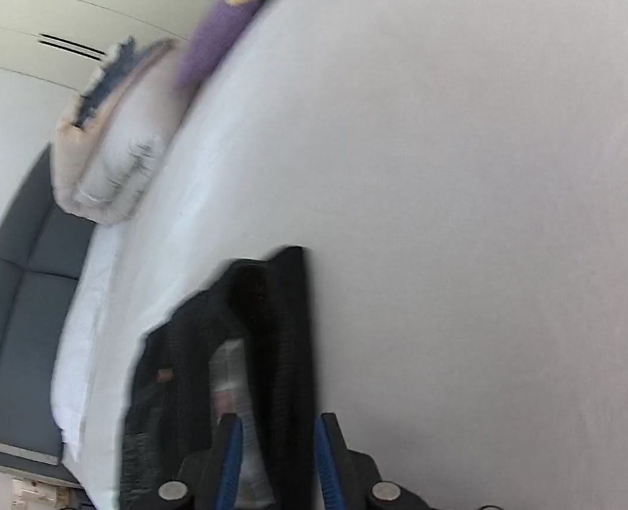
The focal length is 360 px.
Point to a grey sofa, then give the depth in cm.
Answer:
(23, 333), 127.7 cm

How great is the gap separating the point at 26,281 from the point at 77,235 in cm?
38.1

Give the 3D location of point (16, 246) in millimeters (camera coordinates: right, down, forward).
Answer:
(-1511, -127, 1427)

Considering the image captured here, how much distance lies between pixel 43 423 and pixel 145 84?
1.452 m

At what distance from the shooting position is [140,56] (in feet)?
3.740

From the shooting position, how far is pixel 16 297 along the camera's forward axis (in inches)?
52.34

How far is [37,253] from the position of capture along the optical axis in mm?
1494

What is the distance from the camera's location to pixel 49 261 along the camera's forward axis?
1.517 m

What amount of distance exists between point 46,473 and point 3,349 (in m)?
0.612

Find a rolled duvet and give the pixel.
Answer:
(117,151)

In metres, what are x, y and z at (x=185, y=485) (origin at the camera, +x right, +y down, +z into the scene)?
(-0.029, 0.052, 0.067)

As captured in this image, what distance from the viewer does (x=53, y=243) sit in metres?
1.569

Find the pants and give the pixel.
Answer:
(264, 369)

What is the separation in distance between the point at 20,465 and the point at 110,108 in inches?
59.20

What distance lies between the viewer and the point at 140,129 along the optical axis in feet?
3.292

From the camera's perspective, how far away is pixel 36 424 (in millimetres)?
1113

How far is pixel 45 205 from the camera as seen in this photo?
1636mm
